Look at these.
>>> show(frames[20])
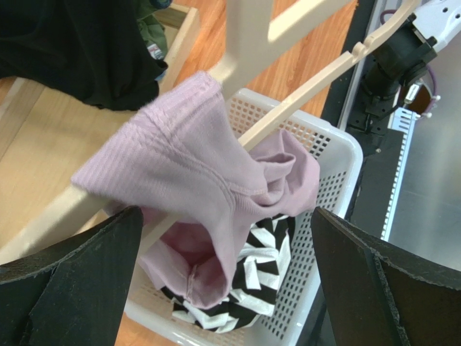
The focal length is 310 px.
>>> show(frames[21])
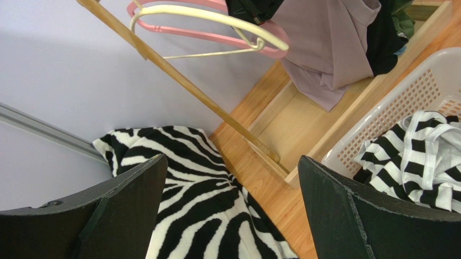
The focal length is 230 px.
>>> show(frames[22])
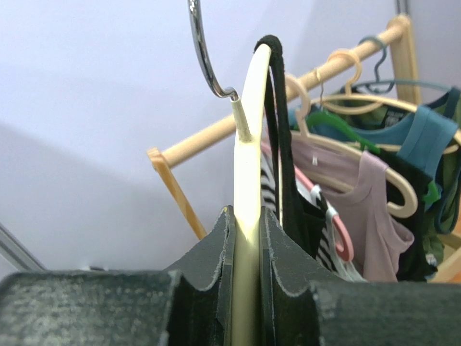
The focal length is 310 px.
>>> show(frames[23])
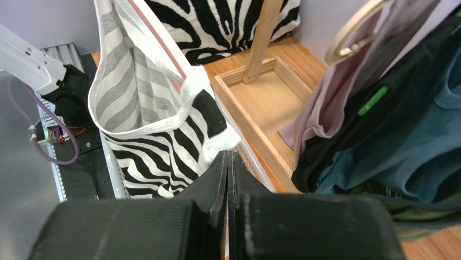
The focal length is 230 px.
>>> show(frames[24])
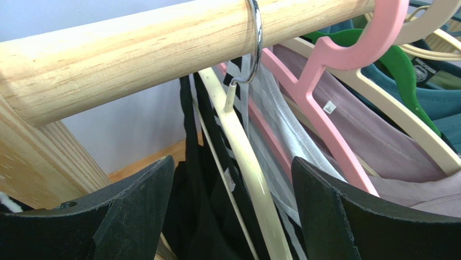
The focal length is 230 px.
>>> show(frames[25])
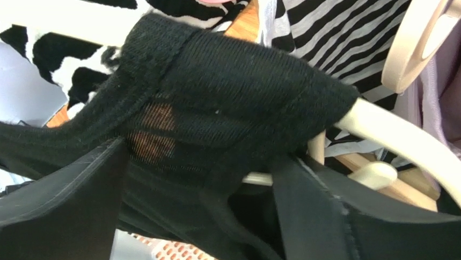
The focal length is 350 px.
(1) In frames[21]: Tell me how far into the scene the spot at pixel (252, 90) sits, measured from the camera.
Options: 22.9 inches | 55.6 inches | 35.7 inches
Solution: 35.7 inches
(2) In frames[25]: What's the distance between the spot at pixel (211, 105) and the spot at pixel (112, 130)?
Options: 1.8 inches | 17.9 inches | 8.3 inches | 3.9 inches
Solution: 1.8 inches
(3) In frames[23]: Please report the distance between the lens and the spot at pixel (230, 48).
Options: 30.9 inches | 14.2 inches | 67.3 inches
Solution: 30.9 inches
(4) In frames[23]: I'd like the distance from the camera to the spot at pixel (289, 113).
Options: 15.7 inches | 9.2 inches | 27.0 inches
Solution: 27.0 inches
